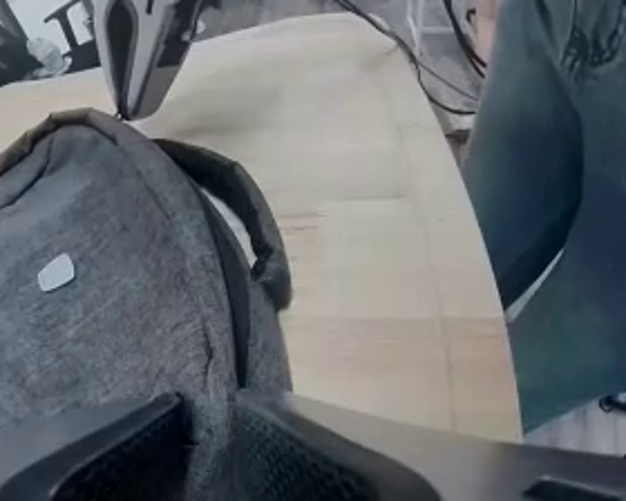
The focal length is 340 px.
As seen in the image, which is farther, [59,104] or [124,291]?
[59,104]

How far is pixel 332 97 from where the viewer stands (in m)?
0.282

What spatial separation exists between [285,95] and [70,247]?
226mm

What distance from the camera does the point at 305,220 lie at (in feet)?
0.688

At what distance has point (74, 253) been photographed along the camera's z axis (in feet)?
0.462

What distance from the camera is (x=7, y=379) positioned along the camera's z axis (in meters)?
0.108

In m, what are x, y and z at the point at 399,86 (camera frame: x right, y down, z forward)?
(0.081, -0.141, 0.288)

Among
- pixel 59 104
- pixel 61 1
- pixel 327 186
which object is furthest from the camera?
pixel 61 1

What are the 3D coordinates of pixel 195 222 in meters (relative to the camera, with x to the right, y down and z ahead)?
(-0.051, -0.012, 0.143)

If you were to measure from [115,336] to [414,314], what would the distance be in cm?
14.2

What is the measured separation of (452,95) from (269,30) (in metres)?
1.551

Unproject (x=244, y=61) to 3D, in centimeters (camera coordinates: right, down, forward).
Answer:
(-6.4, -20.5, 33.2)

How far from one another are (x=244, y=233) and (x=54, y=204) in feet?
0.383

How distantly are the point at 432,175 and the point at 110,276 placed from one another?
0.204m

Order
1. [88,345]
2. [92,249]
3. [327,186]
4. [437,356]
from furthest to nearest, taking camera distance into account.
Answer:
[327,186]
[437,356]
[92,249]
[88,345]

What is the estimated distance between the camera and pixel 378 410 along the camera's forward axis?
15.0 cm

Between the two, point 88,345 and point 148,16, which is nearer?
point 88,345

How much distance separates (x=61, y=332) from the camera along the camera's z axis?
0.122 meters

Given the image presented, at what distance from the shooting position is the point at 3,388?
0.348 ft

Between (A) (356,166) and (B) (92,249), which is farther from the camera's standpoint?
(A) (356,166)

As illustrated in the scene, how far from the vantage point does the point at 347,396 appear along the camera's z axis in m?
0.153

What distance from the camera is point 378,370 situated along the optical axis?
160mm

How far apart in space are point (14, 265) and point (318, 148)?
215mm
